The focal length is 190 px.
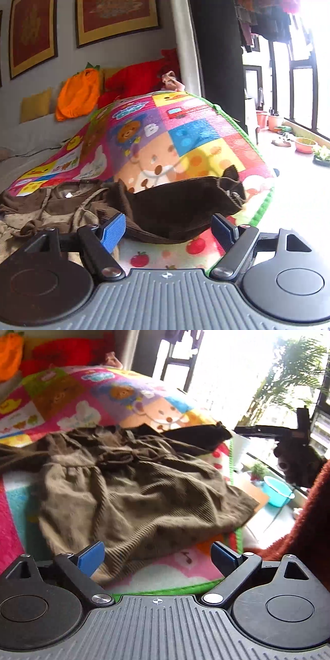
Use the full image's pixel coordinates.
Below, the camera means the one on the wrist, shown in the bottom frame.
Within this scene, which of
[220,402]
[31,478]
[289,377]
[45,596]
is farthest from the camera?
[220,402]

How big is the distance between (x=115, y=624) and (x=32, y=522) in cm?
18.3

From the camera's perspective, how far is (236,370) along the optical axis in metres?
1.988

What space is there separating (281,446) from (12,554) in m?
0.459

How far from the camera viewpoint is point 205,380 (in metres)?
2.393

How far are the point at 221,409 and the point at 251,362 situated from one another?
800 millimetres

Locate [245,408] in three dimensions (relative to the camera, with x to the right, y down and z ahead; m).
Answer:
(0.822, -0.864, 1.652)

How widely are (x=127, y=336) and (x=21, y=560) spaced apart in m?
1.086

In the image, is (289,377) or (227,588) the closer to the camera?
(227,588)

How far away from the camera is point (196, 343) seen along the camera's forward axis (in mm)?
2109

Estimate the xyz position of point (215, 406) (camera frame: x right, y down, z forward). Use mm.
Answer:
(703, -1206, 2332)

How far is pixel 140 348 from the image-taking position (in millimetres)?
914

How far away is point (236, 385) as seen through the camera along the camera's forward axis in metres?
2.097

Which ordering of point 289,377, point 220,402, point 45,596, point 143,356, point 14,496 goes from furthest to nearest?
point 220,402 > point 289,377 > point 143,356 > point 14,496 > point 45,596

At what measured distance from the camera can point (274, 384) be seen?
151.6 centimetres

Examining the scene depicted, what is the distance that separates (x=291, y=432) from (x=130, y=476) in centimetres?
31.8

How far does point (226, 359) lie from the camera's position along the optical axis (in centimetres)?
198.3

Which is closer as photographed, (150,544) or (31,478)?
(150,544)

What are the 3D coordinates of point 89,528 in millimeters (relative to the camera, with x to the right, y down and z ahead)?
(-73, 32, 171)

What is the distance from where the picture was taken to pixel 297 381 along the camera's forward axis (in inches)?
54.80

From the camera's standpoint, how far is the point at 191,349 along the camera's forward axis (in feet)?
7.324

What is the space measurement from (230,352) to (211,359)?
1.080 ft

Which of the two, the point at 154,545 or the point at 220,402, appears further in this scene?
the point at 220,402
